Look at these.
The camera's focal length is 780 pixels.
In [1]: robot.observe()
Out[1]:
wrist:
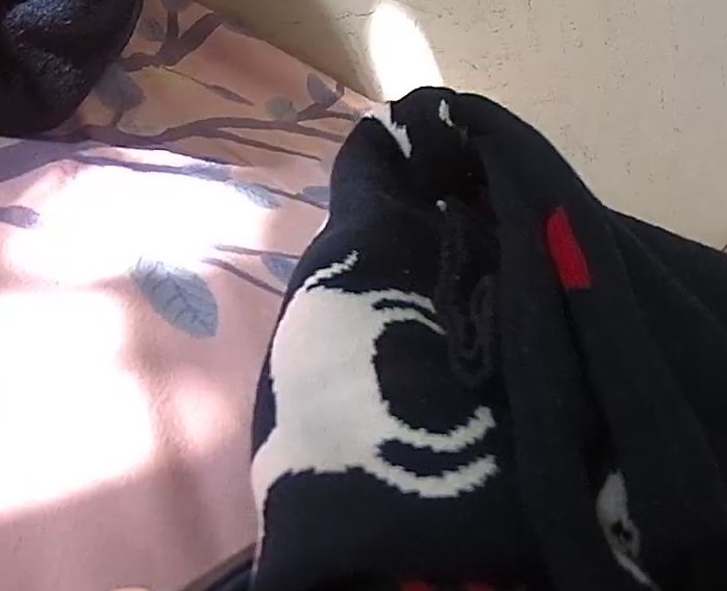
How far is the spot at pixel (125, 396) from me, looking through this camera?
0.174 m.
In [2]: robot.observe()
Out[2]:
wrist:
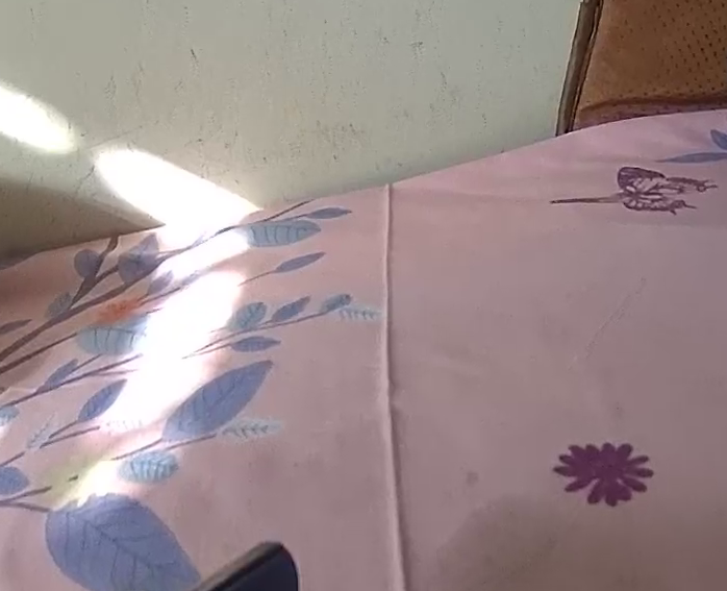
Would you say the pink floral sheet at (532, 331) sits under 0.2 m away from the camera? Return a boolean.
False
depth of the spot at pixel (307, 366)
0.278 m.
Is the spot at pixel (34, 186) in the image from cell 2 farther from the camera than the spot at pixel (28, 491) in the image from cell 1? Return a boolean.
True
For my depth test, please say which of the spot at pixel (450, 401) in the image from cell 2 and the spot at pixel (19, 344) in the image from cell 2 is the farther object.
The spot at pixel (19, 344) in the image from cell 2.
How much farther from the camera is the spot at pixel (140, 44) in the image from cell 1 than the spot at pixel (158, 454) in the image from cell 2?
0.129 m.
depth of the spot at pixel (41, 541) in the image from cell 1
0.133 m.
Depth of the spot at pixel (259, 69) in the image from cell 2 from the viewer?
0.418 m.
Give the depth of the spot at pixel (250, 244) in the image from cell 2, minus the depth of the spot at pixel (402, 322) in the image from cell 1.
0.289 m.
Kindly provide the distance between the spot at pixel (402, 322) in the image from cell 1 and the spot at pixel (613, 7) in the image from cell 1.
0.362 m.
